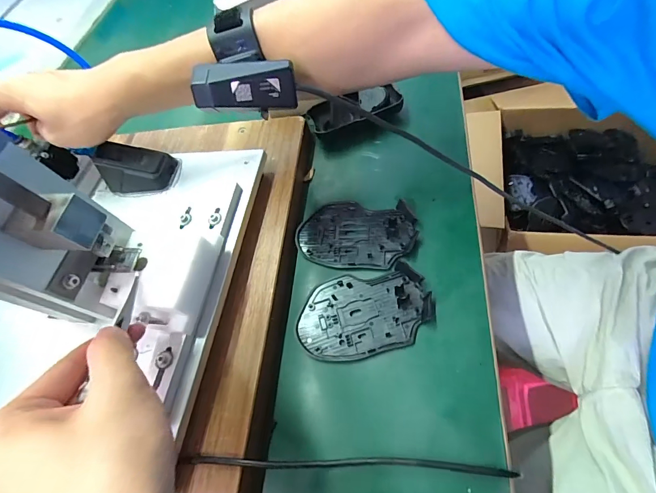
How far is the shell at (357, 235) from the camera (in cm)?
34.2
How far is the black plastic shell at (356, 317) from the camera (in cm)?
30.4
